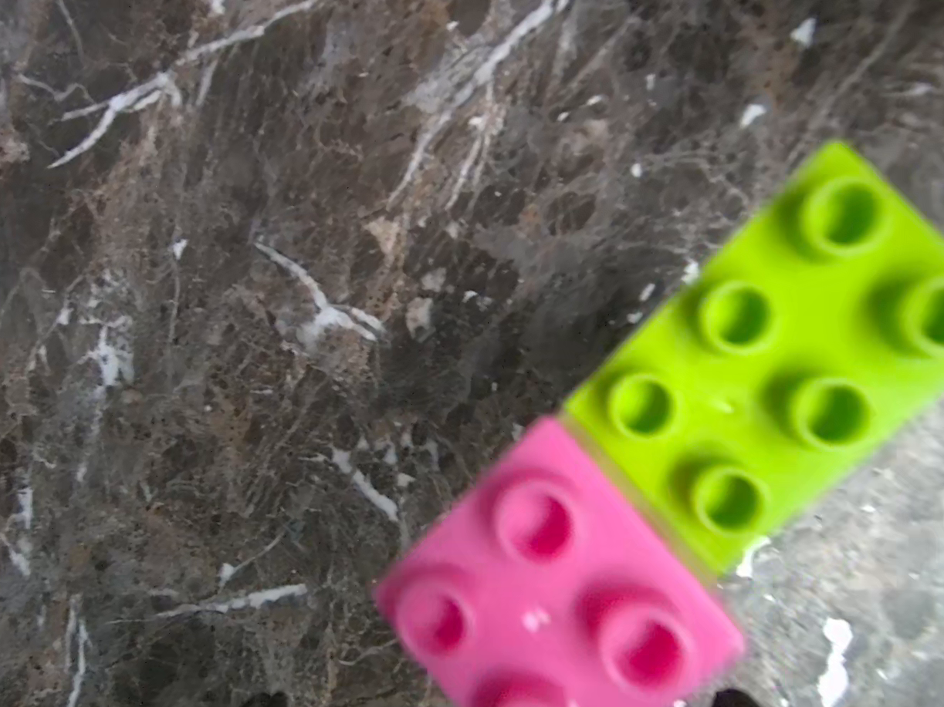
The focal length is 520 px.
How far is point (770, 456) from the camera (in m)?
0.068
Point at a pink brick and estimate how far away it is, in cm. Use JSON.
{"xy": [544, 604], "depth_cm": 5.6}
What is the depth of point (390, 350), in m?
0.217
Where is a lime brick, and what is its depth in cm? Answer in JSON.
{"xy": [837, 315], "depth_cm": 6.5}
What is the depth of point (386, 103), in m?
0.212
